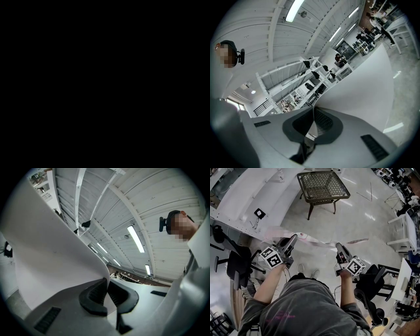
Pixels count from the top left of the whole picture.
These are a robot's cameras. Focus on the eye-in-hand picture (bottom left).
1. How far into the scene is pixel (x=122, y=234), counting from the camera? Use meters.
2.106 m
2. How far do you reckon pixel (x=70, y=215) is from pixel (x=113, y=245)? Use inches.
97.9 in
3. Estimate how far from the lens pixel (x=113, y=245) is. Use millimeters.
2874 mm
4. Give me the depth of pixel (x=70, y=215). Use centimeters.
69.6 cm
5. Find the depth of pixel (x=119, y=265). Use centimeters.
415.6 cm
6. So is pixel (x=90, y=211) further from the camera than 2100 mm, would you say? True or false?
false
